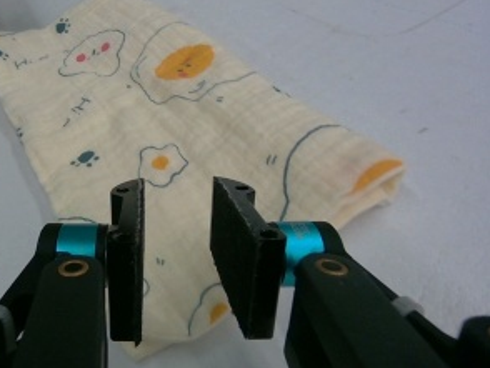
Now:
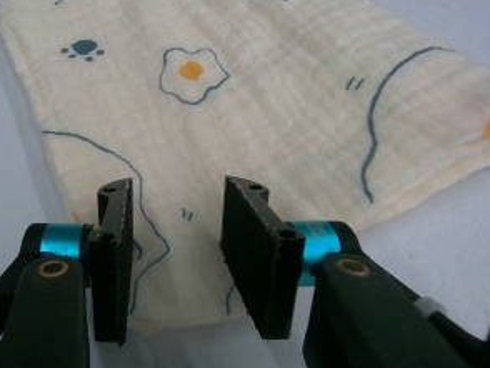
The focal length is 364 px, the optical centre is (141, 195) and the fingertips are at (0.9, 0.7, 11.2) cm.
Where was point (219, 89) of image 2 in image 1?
[181, 173]
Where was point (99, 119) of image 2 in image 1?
[96, 206]
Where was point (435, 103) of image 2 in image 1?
[324, 168]
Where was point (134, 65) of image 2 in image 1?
[119, 164]
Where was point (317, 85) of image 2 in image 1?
[247, 163]
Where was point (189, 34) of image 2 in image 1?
[157, 134]
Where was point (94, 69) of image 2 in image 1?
[92, 171]
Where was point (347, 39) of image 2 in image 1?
[263, 126]
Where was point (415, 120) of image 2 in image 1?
[311, 182]
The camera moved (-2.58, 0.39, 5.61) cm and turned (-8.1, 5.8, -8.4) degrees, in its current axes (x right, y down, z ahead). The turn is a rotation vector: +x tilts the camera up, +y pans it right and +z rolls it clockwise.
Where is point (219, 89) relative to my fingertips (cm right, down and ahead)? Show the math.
Match in image 1: (181, 173)
Lens distortion: small
Without the rotation = (181, 173) rotated by (8.1, -5.8, 8.4) degrees = (151, 125)
Shift in x = 151 - 219 = -68 px
Pixels from centre = 151 - 141 = 10 px
Depth = (focal length * move right - pixels from centre * move ahead) / shift = (364 * (-2.58) - 10 * 5.61) / (-68) = (-939.12 - 56.1) / (-68) = -995.22 / (-68) = 14.6 cm
Right of the camera = (x - centre x) * depth / focal length = (219 - 141) * 14.6 / 364 = 3.1 cm
Down from the camera = (y - centre y) * depth / focal length = (89 - 195) * 14.6 / 364 = -4.3 cm
From the fingertips = (right, down, depth) - fingertips = (3.1, -4.3, 14.6) - (0.9, 0.7, 11.2) = (2.2, -5.0, 3.4) cm
Between the fingers? no
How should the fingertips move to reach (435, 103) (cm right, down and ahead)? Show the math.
Match in image 1: (324, 168)
Lens distortion: small
Without the rotation = (324, 168) rotated by (8.1, -5.8, 8.4) degrees = (288, 142)
Shift in x = 288 - 435 = -147 px
Pixels from centre = 288 - 141 = 147 px
Depth = (focal length * move right - pixels from centre * move ahead) / shift = (364 * (-2.58) - 147 * 5.61) / (-147) = (-939.12 - 824.67) / (-147) = -1763.79 / (-147) = 12.0 cm
Right of the camera = (x - centre x) * depth / focal length = (435 - 141) * 12.0 / 364 = 9.7 cm
Down from the camera = (y - centre y) * depth / focal length = (103 - 195) * 12.0 / 364 = -3.0 cm
From the fingertips = (right, down, depth) - fingertips = (9.7, -3.0, 12.0) - (0.9, 0.7, 11.2) = (8.8, -3.7, 0.8) cm
Between the fingers? no
